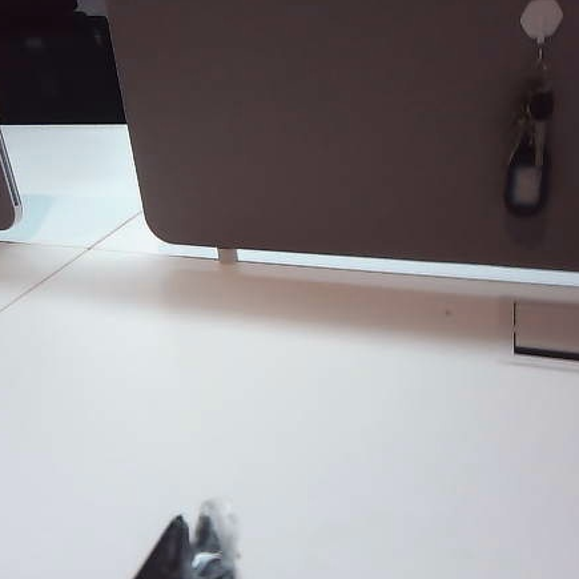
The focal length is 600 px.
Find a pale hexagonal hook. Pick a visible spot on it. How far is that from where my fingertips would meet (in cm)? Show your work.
Where the fingertips would meet: at (194, 526), depth ≈ 9.6 cm
Pale hexagonal hook: at (539, 17), depth ≈ 49.9 cm
Ahead = object depth - fingertip depth = 49.9 - 9.6 = 40.3 cm
Right of the fingertips ≈ 24.6 cm
Down from the fingertips ≈ -26.1 cm
Straight-line distance = √(ahead² + right² + down²) = √(40.3² + 24.6² + (-26.1)²) = 53.9 cm
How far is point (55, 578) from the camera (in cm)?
35.2
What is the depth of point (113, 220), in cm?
89.2
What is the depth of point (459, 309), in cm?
58.3
